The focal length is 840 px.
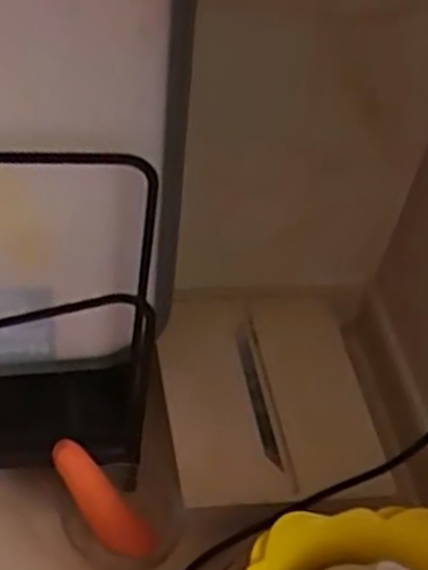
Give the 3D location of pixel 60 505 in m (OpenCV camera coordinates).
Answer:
(-0.136, 0.195, 0.715)

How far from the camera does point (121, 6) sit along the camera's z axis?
584mm

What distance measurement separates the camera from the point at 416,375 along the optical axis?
945 mm

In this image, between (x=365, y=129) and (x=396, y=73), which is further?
(x=365, y=129)

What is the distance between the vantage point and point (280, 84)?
91.7cm

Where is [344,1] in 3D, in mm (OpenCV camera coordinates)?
(101, -219, 711)

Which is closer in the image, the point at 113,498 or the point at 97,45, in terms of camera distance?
the point at 97,45

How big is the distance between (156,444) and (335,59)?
0.398 m

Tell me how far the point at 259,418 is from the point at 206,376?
0.215ft

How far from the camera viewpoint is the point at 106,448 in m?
0.726

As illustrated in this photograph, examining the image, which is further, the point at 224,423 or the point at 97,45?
the point at 224,423

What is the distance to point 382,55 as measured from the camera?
0.825 meters

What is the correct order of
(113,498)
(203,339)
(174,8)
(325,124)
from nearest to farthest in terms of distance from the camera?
(174,8) < (113,498) < (203,339) < (325,124)

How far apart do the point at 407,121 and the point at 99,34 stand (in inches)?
18.42

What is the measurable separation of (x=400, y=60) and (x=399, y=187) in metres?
0.115

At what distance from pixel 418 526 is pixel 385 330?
13.90 inches

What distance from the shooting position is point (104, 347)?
72.1 cm

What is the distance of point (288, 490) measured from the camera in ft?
2.391

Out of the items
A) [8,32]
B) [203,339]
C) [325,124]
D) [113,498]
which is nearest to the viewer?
[8,32]

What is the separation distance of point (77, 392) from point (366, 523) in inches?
10.85

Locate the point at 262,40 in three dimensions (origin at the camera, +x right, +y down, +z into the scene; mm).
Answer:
(44, -230, 851)

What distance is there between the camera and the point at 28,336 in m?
0.696

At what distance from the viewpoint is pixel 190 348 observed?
2.700ft
